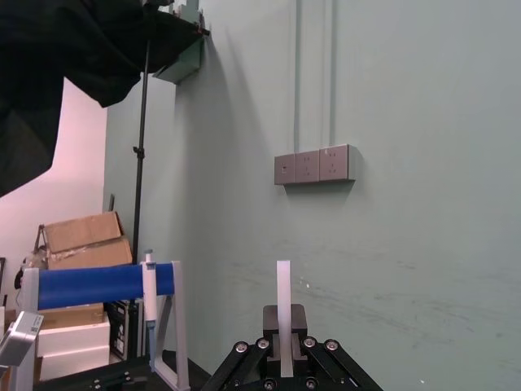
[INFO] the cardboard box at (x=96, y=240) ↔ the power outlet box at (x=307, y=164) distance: 53.5 in
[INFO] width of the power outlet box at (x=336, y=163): 3.5 in
